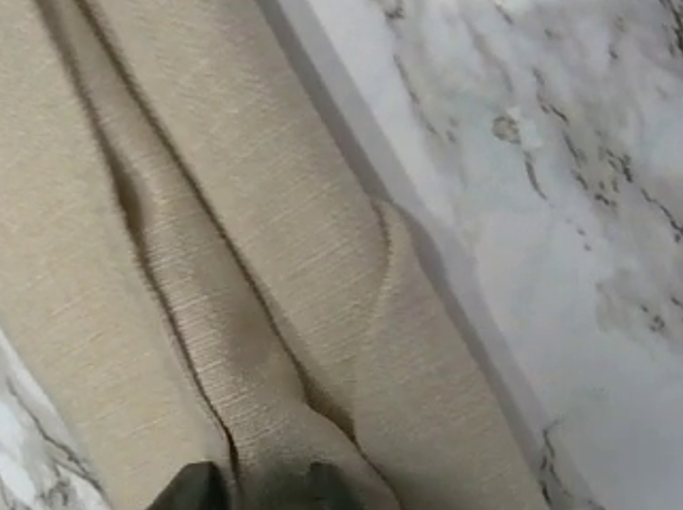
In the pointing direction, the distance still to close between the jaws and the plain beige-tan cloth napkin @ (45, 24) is 5.5 cm.
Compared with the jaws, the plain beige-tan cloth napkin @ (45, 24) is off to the left.
